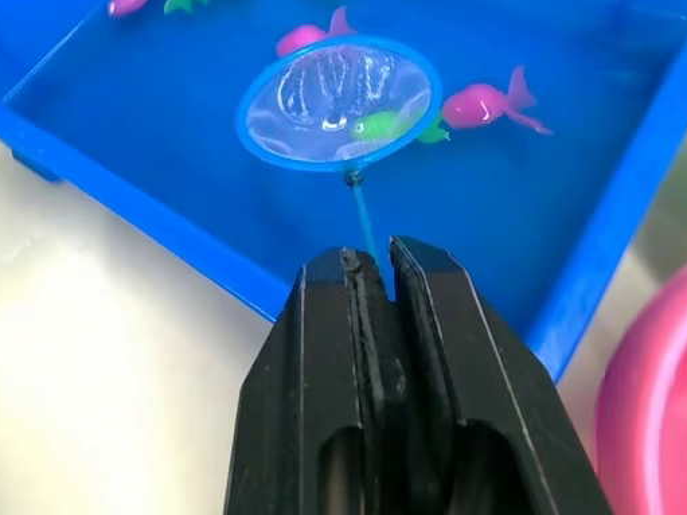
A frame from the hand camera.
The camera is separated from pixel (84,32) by twenty-eight centimetres.
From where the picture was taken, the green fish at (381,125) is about nineteen centimetres away.
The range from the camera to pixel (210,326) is twenty-one centimetres.
